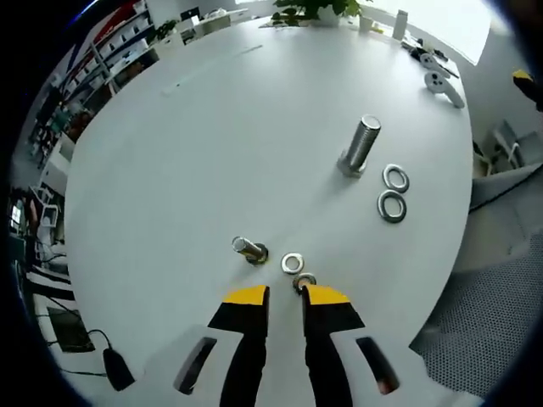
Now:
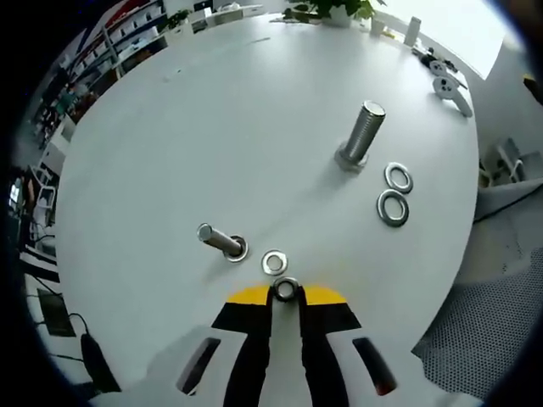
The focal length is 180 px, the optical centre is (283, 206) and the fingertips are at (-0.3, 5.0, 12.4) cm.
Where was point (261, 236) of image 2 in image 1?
[278, 241]
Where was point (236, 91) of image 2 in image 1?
[237, 104]
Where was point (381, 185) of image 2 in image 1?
[380, 186]
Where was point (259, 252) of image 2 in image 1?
[278, 255]
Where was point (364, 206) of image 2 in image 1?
[365, 207]
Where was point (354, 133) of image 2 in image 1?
[353, 143]
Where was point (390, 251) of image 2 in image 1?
[391, 245]
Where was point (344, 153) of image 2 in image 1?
[345, 161]
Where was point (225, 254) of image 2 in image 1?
[247, 259]
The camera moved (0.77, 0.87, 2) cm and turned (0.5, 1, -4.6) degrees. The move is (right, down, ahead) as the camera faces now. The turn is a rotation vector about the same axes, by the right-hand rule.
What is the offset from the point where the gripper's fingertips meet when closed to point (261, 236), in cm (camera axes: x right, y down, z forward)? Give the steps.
Match in image 1: (278, 241)
Lens distortion: small
With the camera's turn undone = (278, 241) rotated by (-0.5, -1, 4.6) degrees = (272, 242)
Disparity in x = 272 - 261 = 11 px
Pixels from centre = 272 - 283 = -11 px
Depth = (focal length * move right - pixels from centre * move ahead) / disparity = (180 * 0.77 - (-11) * 2) / 11 = (138.6 - (-22)) / 11 = 160.6 / 11 = 14.6 cm
Right of the camera = (x - centre x) * depth / focal length = (261 - 283) * 14.6 / 180 = -1.8 cm
Down from the camera = (y - centre y) * depth / focal length = (236 - 206) * 14.6 / 180 = 2.4 cm
Offset = (right, down, depth) - fingertips = (-1.8, 2.4, 14.6) - (-0.3, 5.0, 12.4) = (-1.5, -2.6, 2.2) cm
Would the fingertips close on that exact spot? no
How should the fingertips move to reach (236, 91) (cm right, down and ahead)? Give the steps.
Match in image 1: (237, 104)
Lens distortion: too large to triangulate
Depth ~ 21.2 cm
Right of the camera ~ -6.7 cm
Down from the camera ~ -16.5 cm
Offset = (right, down, depth) - fingertips = (-6.7, -16.5, 21.2) - (-0.3, 5.0, 12.4) = (-6.4, -21.5, 8.8) cm
Would the fingertips close on that exact spot? no
